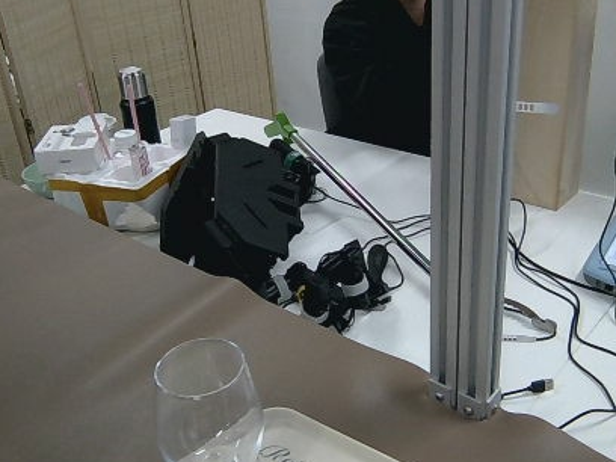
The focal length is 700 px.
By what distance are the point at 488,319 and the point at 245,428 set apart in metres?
0.256

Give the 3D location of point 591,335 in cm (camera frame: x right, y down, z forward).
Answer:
(37.9, 14.0, 94.1)

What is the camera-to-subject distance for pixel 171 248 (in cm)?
104.6

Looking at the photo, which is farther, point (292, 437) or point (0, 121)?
point (0, 121)

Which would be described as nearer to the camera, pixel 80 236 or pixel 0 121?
pixel 80 236

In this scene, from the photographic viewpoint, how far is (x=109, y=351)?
0.827m

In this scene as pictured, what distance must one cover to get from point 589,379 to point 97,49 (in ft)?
6.062

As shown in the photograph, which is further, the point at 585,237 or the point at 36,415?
the point at 585,237

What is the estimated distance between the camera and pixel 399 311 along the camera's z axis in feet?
3.342

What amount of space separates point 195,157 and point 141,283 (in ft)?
1.050

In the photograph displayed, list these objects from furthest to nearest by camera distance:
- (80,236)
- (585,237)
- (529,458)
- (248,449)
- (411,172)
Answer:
(411,172)
(585,237)
(80,236)
(529,458)
(248,449)

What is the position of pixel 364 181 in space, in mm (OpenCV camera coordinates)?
(115, -100, 1422)

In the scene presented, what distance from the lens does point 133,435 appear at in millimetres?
705

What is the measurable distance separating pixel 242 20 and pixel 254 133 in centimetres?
110.7

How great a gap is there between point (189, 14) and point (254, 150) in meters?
1.451

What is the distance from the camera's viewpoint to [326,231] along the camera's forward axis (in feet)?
4.086

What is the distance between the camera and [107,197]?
1244 millimetres

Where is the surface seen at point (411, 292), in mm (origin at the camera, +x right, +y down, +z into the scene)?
(156, 92, 1058)

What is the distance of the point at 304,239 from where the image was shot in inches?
48.45

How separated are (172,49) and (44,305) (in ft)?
5.476

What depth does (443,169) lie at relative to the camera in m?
0.583

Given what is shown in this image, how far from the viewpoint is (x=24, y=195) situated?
124.3 centimetres

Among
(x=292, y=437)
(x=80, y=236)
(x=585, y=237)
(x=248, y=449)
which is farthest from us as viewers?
(x=585, y=237)
